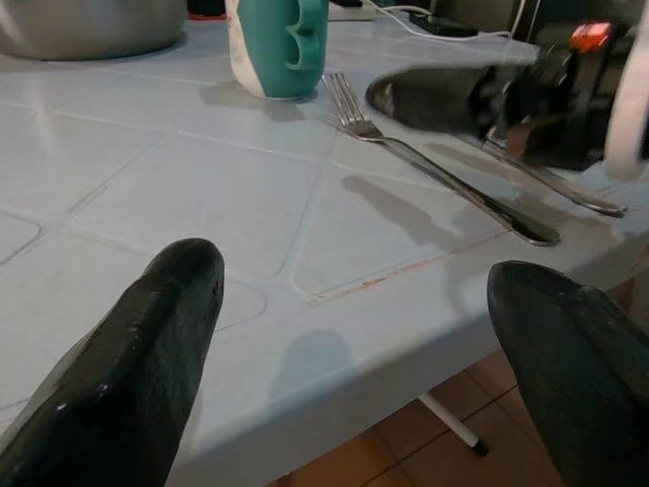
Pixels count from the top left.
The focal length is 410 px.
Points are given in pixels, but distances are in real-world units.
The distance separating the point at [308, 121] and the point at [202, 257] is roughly 8.9 inches.
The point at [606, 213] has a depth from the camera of 8.4 inches.
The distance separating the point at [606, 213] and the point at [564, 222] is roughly 1.2 inches.
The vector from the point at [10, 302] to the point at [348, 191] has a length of 6.0 inches.
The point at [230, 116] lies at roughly 11.7 inches from the camera.
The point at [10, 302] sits 5.7 inches from the camera.
